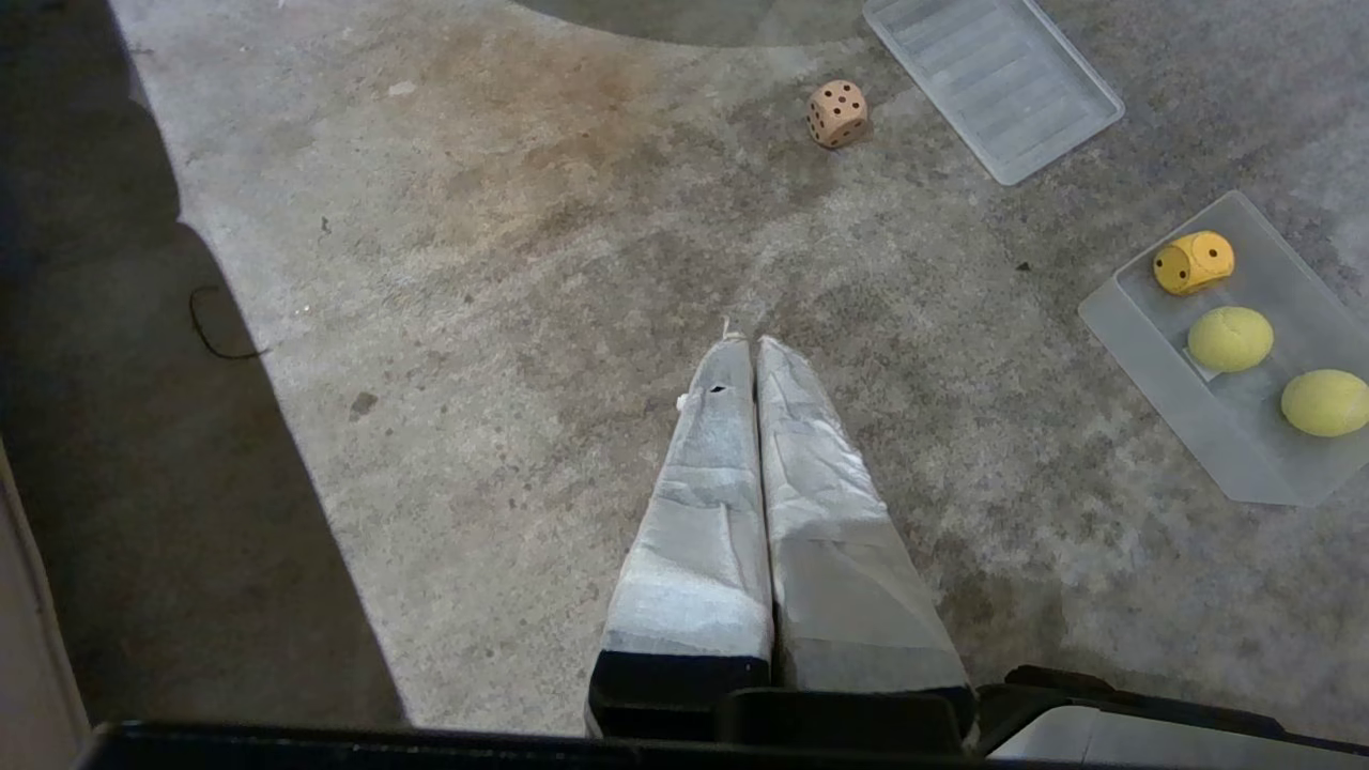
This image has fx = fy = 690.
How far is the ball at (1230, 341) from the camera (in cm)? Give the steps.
Physical size ≈ 6.4 cm
Edges: (1230, 306), (1230, 371)
Size in the image = 371 - 306 = 65 px
Distance from the camera = focal length * physical size / size in the image = 690 * 6.4 / 65 = 67.9 cm
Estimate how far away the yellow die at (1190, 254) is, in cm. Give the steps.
Physical size ≈ 5.4 cm
Edges: (1183, 237), (1204, 287)
Size in the image = sqrt((1204 - 1183)^2 + (287 - 237)^2) = 54 px
Distance from the camera = focal length * physical size / size in the image = 690 * 5.4 / 54 = 69.0 cm
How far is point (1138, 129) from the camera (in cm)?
79.2
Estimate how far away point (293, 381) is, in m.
0.654
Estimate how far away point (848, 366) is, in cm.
69.6
